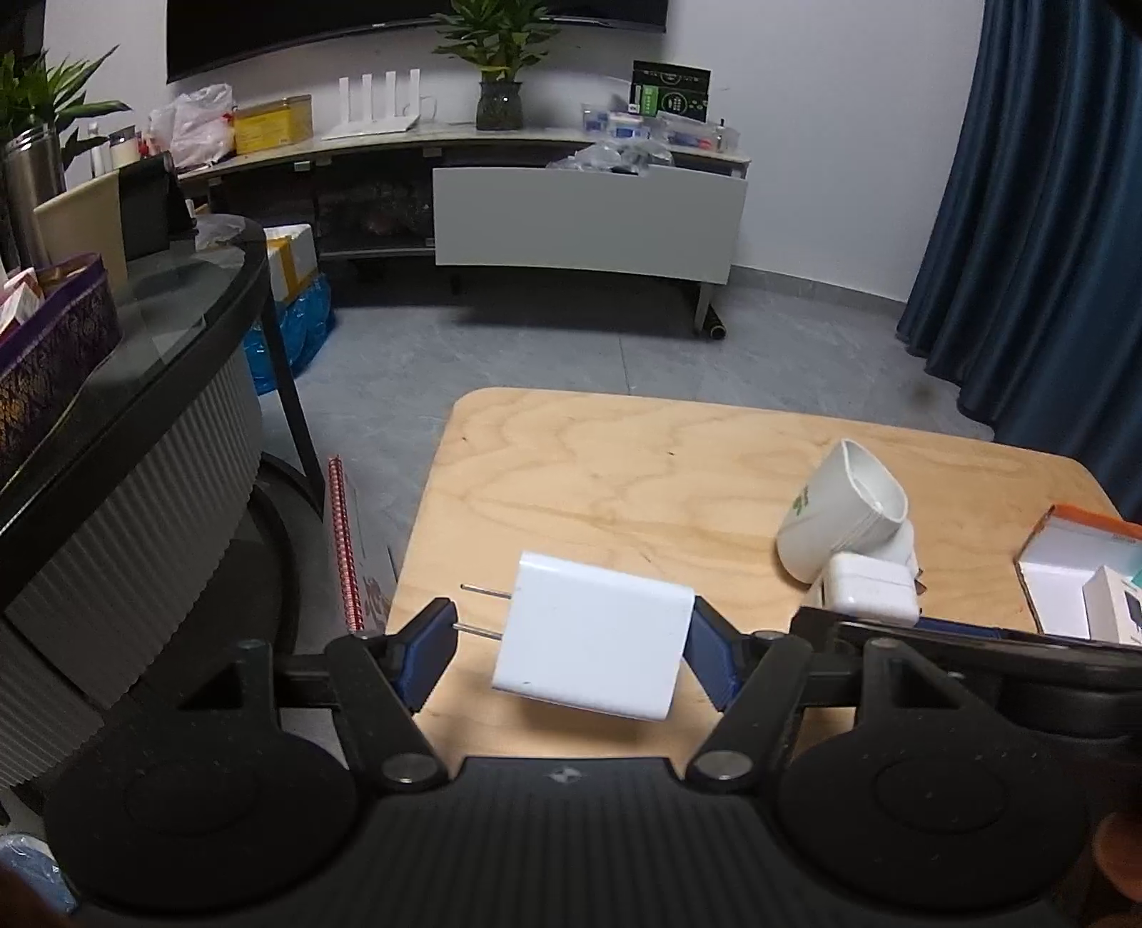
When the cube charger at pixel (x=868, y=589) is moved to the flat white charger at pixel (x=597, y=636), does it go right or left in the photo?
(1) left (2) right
(1)
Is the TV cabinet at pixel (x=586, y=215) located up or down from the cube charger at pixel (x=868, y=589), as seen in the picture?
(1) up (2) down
(1)
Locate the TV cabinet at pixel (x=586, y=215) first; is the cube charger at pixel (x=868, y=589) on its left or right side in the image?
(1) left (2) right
(2)
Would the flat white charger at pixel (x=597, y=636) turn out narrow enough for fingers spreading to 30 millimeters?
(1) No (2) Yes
(1)
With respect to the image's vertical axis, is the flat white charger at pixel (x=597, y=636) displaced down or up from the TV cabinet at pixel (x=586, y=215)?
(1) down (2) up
(1)
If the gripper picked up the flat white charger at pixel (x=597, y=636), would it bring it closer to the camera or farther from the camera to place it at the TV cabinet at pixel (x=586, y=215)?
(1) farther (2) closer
(1)
